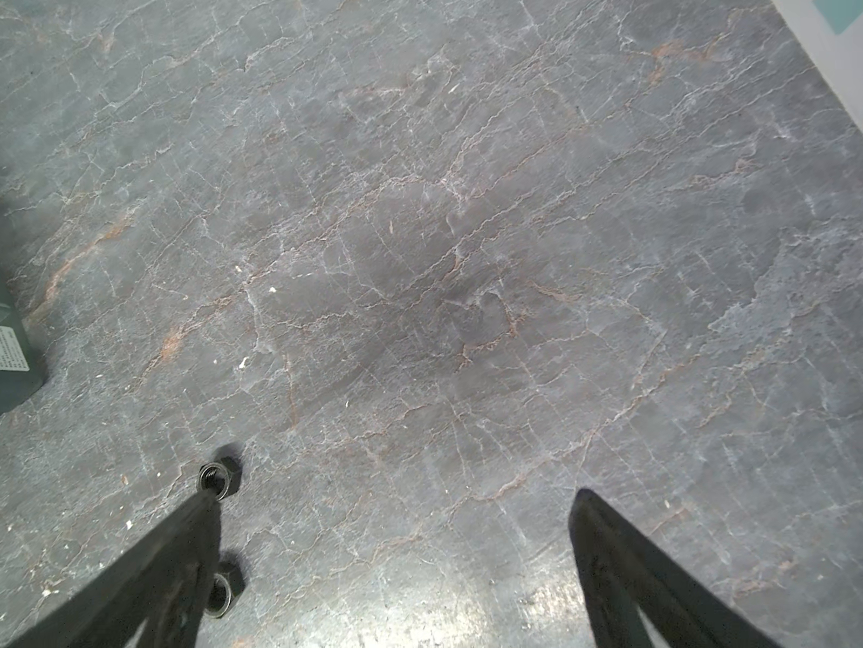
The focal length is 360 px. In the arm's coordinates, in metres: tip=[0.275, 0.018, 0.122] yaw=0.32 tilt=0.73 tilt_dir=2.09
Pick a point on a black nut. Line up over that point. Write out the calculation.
Black nut: at (221, 473)
Where the gripper would land: (426, 460)
Gap right in the picture: about -0.123 m
Gap up in the picture: about -0.008 m
Picture right, in the arm's axes = (cos(yaw), sin(yaw)) = (cos(0.32), sin(0.32)) = (0.949, 0.315)
Picture up, in the arm's axes = (-sin(yaw), cos(yaw)) = (-0.315, 0.949)
Move = gap right * picture right + gap up * picture up = -0.123 * (0.949, 0.315) + (-0.008) * (-0.315, 0.949) = (-0.114, -0.046) m
Target = tip + move = (0.275, 0.018) + (-0.114, -0.046) = (0.161, -0.028) m
Length of the move = sqrt((-0.114)^2 + (-0.046)^2) = 0.123 m
Lined up before moving (within 0.02 m)? 0.123 >= 0.02, so no
